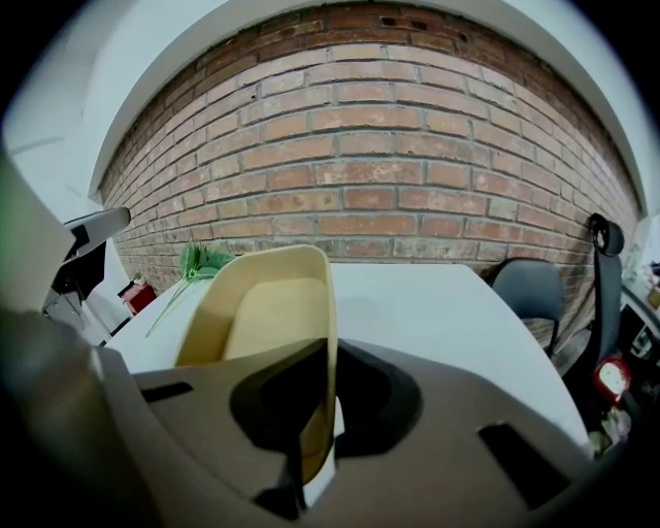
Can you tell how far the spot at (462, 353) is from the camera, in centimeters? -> Maybe 14.9 cm.
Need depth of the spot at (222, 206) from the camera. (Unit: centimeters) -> Looks like 38.2 cm.
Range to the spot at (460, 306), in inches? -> Estimated at 8.7 in.
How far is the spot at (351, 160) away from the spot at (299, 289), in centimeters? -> It's about 28.4 cm.
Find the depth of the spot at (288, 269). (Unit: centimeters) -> About 15.9 cm from the camera.
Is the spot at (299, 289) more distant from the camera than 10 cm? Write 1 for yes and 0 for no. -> 1
